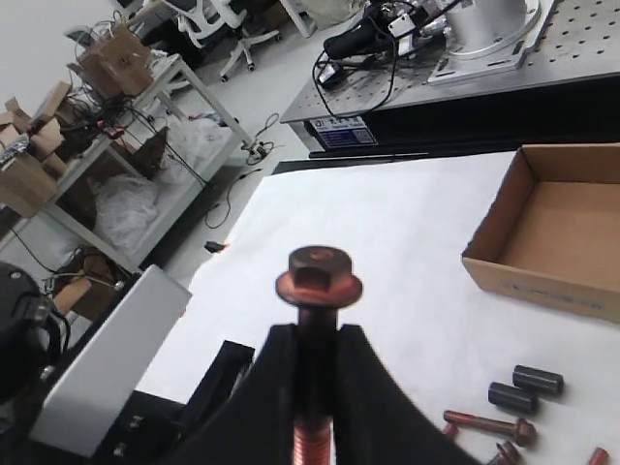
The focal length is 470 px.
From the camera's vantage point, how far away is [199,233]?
2280mm

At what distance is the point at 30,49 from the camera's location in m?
3.24

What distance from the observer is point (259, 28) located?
144.19 inches

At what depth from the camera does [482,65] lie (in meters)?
0.59

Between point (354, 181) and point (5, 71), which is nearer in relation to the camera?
point (354, 181)

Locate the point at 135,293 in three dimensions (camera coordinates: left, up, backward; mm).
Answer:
(60, -27, -160)

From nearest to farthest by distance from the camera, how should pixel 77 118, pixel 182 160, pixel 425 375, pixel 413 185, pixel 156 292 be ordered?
1. pixel 156 292
2. pixel 425 375
3. pixel 413 185
4. pixel 77 118
5. pixel 182 160

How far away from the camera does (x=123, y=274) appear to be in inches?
90.88

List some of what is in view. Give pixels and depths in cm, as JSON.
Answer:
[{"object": "bolt", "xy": [319, 281], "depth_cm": 10.1}]

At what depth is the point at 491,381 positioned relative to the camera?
0.40 metres

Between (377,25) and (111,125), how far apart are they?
5.424 feet

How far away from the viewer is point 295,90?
2.70 metres

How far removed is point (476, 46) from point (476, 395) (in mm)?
422

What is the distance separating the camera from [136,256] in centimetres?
224.9

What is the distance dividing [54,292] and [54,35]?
2029mm

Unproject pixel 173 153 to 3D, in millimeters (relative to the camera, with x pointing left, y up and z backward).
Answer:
(729, 308, -2466)

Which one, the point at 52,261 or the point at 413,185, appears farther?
the point at 52,261

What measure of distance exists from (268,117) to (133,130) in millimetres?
761
